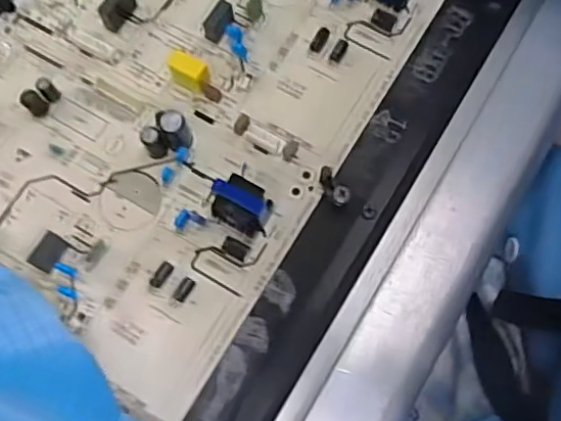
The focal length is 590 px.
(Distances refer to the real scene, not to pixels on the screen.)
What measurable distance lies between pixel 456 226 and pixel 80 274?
0.177 metres

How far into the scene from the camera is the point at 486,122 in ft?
0.959

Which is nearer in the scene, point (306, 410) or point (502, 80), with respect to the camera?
point (306, 410)

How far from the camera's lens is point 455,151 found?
0.944 ft

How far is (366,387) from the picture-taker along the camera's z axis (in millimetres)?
248

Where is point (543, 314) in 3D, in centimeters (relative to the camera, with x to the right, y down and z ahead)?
(17.6, 7.0, 38.4)

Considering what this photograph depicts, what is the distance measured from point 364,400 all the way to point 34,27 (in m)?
0.257

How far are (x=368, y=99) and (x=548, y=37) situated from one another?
0.100 m

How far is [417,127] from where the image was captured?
29.6cm

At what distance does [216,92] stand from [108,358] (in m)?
0.141

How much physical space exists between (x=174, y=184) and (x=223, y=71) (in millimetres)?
67

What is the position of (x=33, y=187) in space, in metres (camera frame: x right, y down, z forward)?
(-0.122, -0.011, 0.293)

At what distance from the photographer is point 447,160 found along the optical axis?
0.286m

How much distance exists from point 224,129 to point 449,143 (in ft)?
0.370

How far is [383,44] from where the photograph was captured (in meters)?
0.312

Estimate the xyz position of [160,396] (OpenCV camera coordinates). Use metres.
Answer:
(-0.053, 0.083, 0.259)

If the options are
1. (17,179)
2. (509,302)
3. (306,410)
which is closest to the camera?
(306,410)

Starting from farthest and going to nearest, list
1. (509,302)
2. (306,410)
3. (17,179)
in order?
(509,302) → (17,179) → (306,410)

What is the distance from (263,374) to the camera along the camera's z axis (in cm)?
25.9

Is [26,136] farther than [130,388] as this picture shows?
Yes

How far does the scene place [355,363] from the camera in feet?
0.830

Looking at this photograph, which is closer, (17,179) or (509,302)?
(17,179)

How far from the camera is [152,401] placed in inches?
10.18
